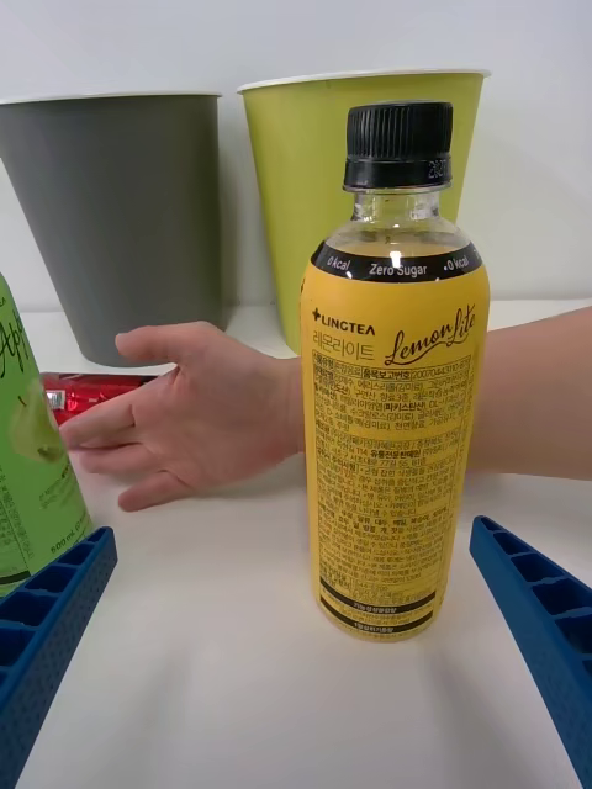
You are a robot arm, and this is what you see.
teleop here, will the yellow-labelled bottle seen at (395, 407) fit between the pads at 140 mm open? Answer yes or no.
Yes
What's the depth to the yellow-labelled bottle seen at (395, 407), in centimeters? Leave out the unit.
15.0
